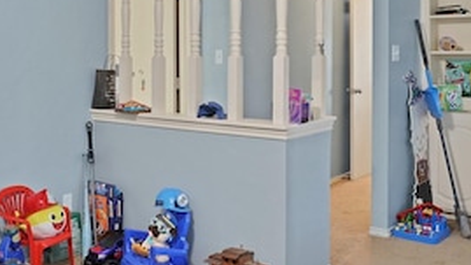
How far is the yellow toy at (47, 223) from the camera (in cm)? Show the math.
Edge pixels: (28, 228), (67, 212)
Physical span ≈ 22.9 cm
Span in pixels = √((67 − 28)² + (228 − 212)²) = 42 px
Focal length ≈ 630 px
Depth = focal length × physical span ÷ span in pixels = 630 × 22.9 ÷ 42 = 343.5 cm
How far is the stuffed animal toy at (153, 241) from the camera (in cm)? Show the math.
Edge pixels: (165, 212), (147, 258)
Physical span ≈ 26.7 cm
Span in pixels = √((165 − 147)² + (258 − 212)²) = 49 px
Depth = focal length × physical span ÷ span in pixels = 630 × 26.7 ÷ 49 = 343.3 cm
